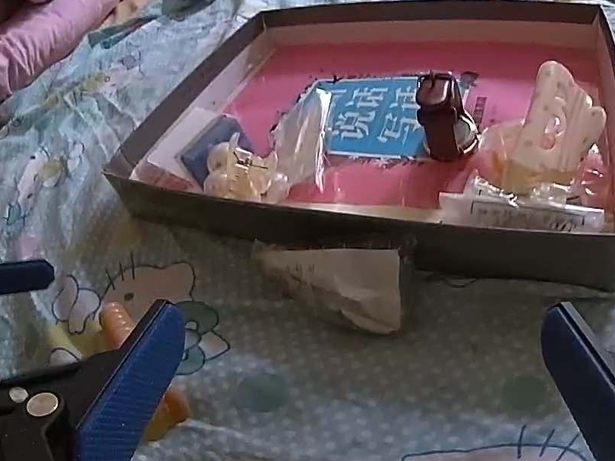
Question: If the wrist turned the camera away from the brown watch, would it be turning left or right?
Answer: left

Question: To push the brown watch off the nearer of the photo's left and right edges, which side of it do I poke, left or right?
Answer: left

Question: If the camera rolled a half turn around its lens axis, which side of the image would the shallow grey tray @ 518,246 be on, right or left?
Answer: left

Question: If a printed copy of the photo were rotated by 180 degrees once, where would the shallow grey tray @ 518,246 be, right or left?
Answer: left

